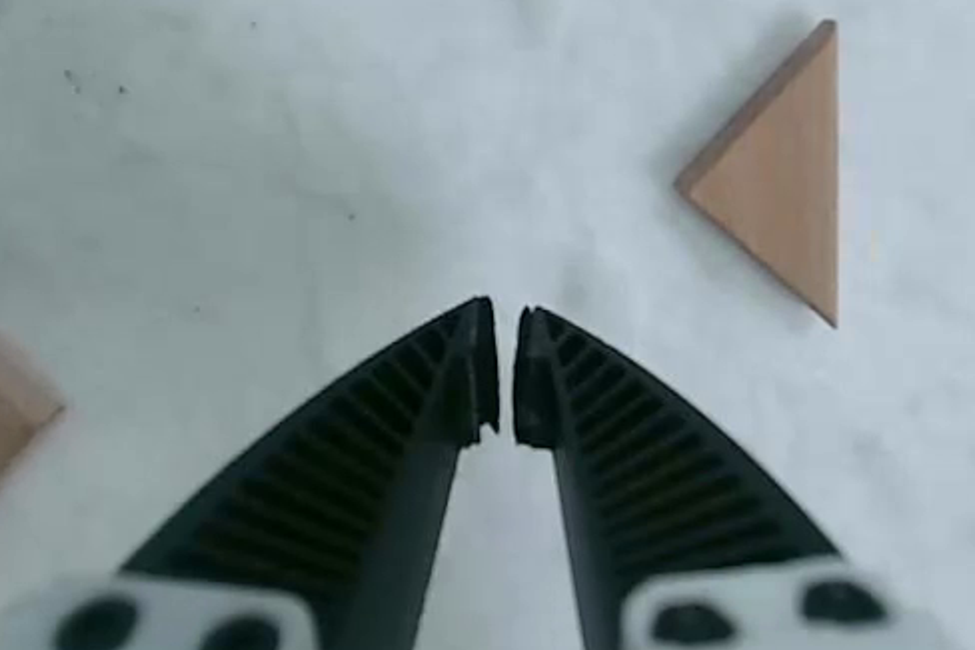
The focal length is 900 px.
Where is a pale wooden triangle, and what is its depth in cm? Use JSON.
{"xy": [780, 175], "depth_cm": 13.9}
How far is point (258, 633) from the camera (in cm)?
7.3
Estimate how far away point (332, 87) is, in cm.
14.6
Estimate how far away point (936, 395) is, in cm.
15.2
